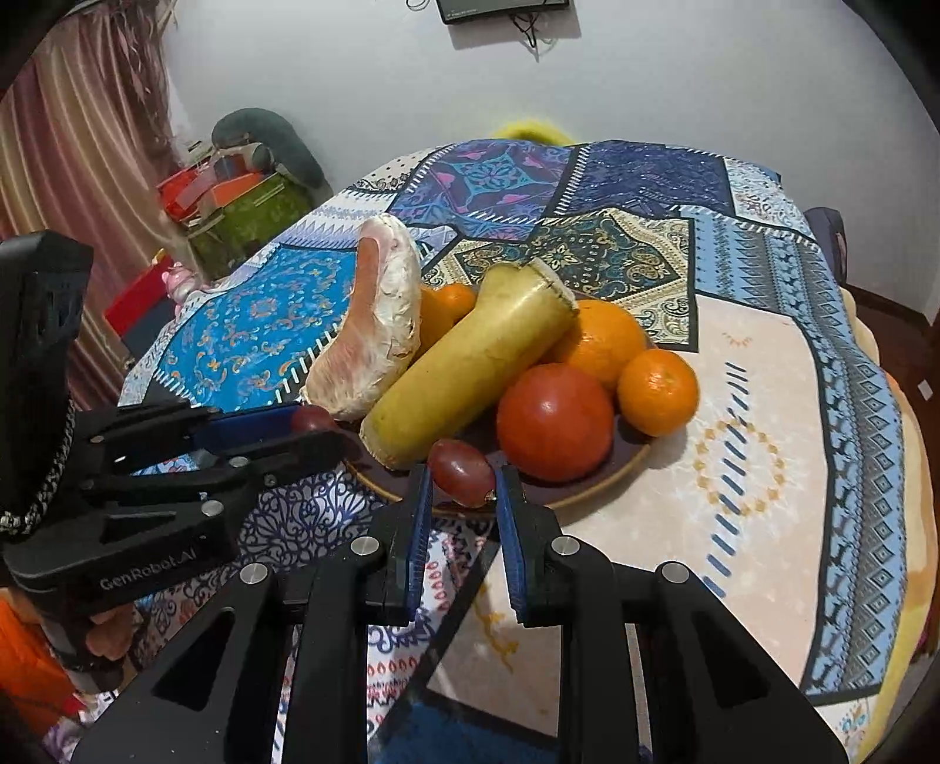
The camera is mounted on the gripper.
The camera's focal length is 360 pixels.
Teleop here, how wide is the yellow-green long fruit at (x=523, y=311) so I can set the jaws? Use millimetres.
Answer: Probably around 34 mm.
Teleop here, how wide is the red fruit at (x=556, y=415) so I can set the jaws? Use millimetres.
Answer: Probably around 49 mm.
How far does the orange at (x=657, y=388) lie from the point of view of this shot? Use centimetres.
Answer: The orange at (x=657, y=388) sits about 13.1 cm away.
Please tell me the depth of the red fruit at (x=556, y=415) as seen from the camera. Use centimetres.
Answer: Its depth is about 13.5 cm.
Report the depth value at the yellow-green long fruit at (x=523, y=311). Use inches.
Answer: About 5.4 in.
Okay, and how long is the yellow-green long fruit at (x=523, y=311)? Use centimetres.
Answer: close to 10.8 cm
